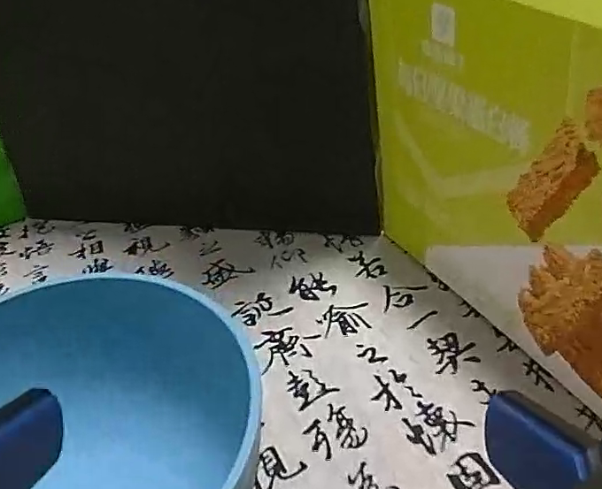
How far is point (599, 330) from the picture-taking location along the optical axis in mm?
234

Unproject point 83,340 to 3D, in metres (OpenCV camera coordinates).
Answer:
(-0.091, 0.040, 0.265)

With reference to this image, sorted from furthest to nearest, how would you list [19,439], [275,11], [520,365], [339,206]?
1. [339,206]
2. [275,11]
3. [520,365]
4. [19,439]

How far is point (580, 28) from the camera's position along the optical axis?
19.3cm

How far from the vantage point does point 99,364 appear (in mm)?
269

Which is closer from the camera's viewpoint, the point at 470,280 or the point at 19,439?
the point at 19,439

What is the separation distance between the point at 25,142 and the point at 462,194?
0.951ft

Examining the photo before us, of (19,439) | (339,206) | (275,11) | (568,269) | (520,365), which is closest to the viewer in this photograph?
(19,439)

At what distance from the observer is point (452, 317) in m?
0.317

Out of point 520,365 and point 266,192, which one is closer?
point 520,365

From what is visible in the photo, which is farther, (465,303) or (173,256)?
(173,256)

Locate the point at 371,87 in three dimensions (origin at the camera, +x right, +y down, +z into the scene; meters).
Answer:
(0.036, -0.080, 0.327)

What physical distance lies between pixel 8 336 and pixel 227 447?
0.103 metres

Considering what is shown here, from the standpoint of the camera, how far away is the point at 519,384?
0.276 metres

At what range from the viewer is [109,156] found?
15.78 inches

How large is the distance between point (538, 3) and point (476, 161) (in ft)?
0.263

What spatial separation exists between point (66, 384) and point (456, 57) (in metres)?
0.214

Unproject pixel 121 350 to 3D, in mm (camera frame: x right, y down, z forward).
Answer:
(-75, 44, 266)

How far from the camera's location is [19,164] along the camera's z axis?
16.79 inches

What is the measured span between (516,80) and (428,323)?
0.432ft

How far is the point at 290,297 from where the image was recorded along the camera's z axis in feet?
1.135

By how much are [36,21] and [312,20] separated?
170mm

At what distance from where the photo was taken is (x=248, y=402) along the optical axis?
21.0cm
